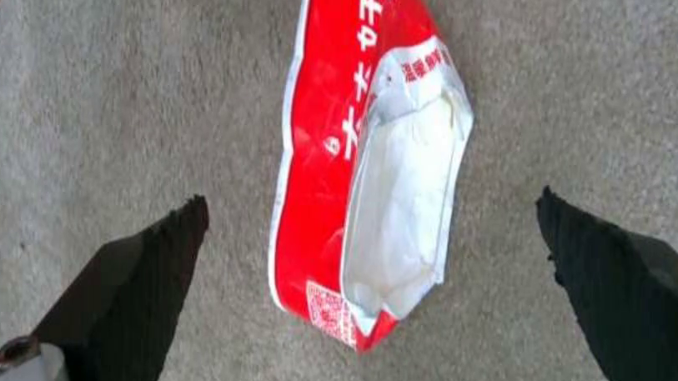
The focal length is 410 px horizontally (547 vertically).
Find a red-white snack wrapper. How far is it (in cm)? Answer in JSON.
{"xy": [379, 117], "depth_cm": 16.4}
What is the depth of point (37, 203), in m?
0.385
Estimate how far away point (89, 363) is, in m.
0.071
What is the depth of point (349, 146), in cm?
22.5
